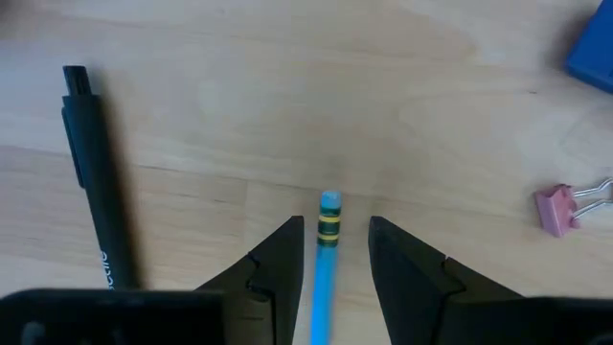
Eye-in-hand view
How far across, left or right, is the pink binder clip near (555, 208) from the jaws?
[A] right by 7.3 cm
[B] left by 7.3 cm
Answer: [A]
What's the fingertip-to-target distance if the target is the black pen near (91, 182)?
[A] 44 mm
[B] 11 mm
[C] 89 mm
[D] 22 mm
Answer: [C]
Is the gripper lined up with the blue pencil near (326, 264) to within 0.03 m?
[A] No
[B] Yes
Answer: [B]
